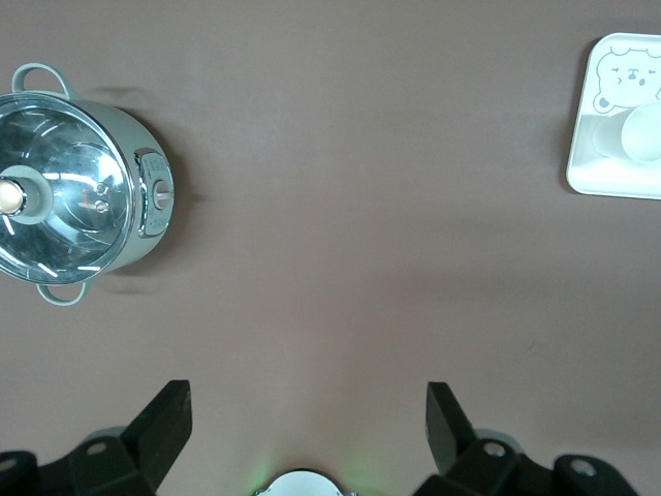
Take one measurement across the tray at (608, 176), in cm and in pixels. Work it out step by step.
Real size ≈ 22.5 cm
Opposite edges: (613, 33), (613, 195)
Size in the image = 195 − 33 = 162 px
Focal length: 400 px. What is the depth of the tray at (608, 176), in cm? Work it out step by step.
Depth = focal length × real size / size in the image = 400 × 22.5 / 162 = 55.6 cm
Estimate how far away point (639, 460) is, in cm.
69.7
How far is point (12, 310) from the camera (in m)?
0.682
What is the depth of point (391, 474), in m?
0.723
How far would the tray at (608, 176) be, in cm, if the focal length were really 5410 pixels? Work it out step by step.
Depth = focal length × real size / size in the image = 5410 × 22.5 / 162 = 751.4 cm
